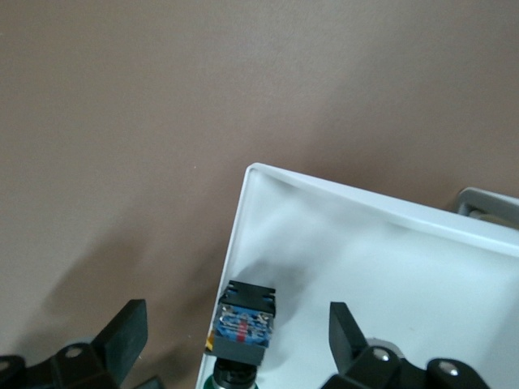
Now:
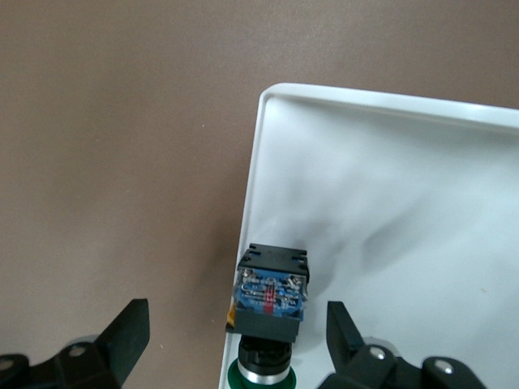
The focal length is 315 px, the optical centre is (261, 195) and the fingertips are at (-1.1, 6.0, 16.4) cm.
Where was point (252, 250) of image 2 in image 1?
[231, 286]
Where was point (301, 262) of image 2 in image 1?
[270, 301]
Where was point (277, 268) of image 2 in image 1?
[250, 306]
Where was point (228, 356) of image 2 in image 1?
[204, 372]
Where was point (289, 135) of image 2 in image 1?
[267, 199]
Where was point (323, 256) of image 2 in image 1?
[288, 294]
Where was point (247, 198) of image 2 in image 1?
[230, 244]
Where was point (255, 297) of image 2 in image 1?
[231, 328]
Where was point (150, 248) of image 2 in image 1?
[139, 267]
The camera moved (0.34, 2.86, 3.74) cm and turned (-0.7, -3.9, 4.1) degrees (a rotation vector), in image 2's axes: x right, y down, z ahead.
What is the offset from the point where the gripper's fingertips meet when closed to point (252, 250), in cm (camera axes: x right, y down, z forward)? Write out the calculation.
Match in image 1: (231, 286)
Lens distortion: small
With the camera's turn undone = (231, 286) rotated by (0.7, 3.9, -4.1) degrees = (259, 283)
Parallax in y = 283 − 250 = 33 px
Pixels from centre = 283 − 195 = 88 px
Depth = (focal length × move down − pixels from centre × move ahead) / parallax = (315 × 2.86 − 88 × 3.74) / 33 = (900.9 − 329.12) / 33 = 571.78 / 33 = 17.3 cm
Right of the camera = (x − centre x) × depth / focal length = (252 − 261) × 17.3 / 315 = -0.5 cm
Down from the camera = (y − centre y) × depth / focal length = (250 − 195) × 17.3 / 315 = 3.0 cm
From the fingertips = (right, down, depth) − fingertips = (-0.5, 3.0, 17.3) − (-1.1, 6.0, 16.4) = (0.6, -3.0, 0.9) cm
Is that point where the fingertips would close? no
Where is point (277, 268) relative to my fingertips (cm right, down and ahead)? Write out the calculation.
Match in image 1: (250, 306)
Lens distortion: small
With the camera's turn undone = (250, 306) rotated by (0.7, 3.9, -4.1) degrees = (279, 302)
Parallax in y = 302 − 268 = 34 px
Pixels from centre = 302 − 195 = 107 px
Depth = (focal length × move down − pixels from centre × move ahead) / parallax = (315 × 2.86 − 107 × 3.74) / 34 = (900.9 − 400.18) / 34 = 500.72 / 34 = 14.7 cm
Right of the camera = (x − centre x) × depth / focal length = (277 − 261) × 14.7 / 315 = 0.7 cm
Down from the camera = (y − centre y) × depth / focal length = (268 − 195) × 14.7 / 315 = 3.4 cm
From the fingertips = (right, down, depth) − fingertips = (0.7, 3.4, 14.7) − (-1.1, 6.0, 16.4) = (1.8, -2.6, -1.7) cm
Is that point where the fingertips would close? no
